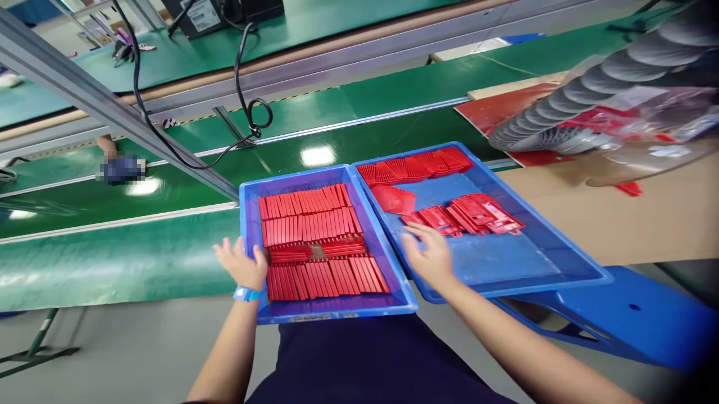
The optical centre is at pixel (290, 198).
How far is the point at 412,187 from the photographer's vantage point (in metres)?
0.612

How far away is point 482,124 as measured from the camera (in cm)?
68.6

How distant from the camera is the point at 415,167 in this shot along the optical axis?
0.580m

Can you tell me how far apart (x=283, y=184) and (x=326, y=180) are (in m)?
0.155

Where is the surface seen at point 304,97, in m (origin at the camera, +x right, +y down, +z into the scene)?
(0.086, -0.827, 1.079)

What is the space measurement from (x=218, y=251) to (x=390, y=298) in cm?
44.5

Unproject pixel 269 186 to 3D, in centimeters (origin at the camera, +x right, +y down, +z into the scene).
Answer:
(-7.4, -6.1, 63.1)

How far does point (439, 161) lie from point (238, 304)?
772 mm

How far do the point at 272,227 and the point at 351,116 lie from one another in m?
0.785

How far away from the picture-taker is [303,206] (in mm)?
584

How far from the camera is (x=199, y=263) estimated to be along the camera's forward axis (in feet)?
2.199

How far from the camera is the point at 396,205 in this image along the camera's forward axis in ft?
1.814

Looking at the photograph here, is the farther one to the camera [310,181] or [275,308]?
[310,181]

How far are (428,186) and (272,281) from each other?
659 mm

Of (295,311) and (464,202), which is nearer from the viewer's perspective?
(295,311)

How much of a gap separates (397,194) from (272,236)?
44.5 centimetres

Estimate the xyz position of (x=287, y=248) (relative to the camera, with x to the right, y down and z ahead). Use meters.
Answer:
(-0.010, 0.204, 0.541)

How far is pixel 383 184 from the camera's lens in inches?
23.17

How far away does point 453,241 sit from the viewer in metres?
0.515

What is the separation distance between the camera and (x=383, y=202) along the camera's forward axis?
57.6cm
